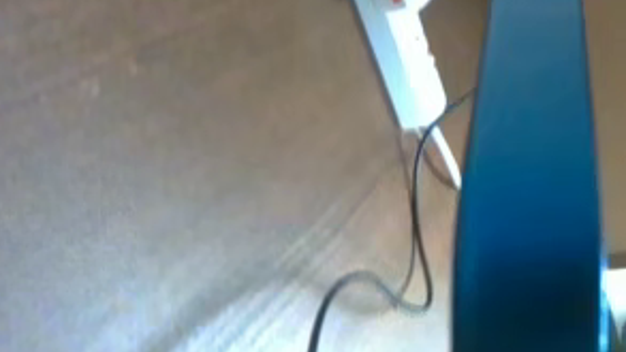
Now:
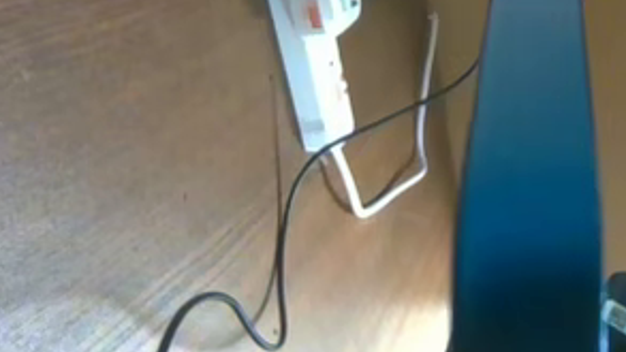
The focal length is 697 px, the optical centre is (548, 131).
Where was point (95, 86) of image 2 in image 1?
[197, 76]
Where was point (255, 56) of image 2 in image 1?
[343, 38]
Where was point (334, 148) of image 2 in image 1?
[431, 125]
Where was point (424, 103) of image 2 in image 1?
hidden
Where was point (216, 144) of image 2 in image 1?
[317, 125]
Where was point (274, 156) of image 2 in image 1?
[373, 135]
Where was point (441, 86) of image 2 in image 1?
hidden
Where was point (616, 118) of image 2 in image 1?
out of view
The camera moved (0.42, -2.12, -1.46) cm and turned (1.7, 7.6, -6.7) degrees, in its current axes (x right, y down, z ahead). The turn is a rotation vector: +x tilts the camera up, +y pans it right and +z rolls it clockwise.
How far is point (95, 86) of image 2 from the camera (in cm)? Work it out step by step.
In image 1: (197, 76)
Lens distortion: small
With the camera's turn undone = (197, 76) rotated by (-1.7, -7.6, 6.7) degrees = (82, 44)
Shift in y = 44 - 86 = -42 px
Pixels from centre = 44 - 131 = -87 px
Depth = (focal length * move down - pixels from centre * move ahead) / shift = (697 * (-2.12) - (-87) * (-1.46)) / (-42) = (-1477.64 - 127.02) / (-42) = -1604.66 / (-42) = 38.2 cm
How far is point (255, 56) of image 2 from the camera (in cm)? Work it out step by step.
In image 1: (343, 38)
Lens distortion: small
With the camera's turn undone = (343, 38) rotated by (-1.7, -7.6, 6.7) degrees = (251, 25)
Shift in y = 25 - 56 = -31 px
Pixels from centre = 25 - 131 = -106 px
Depth = (focal length * move down - pixels from centre * move ahead) / shift = (697 * (-2.12) - (-106) * (-1.46)) / (-31) = (-1477.64 - 154.76) / (-31) = -1632.4 / (-31) = 52.7 cm
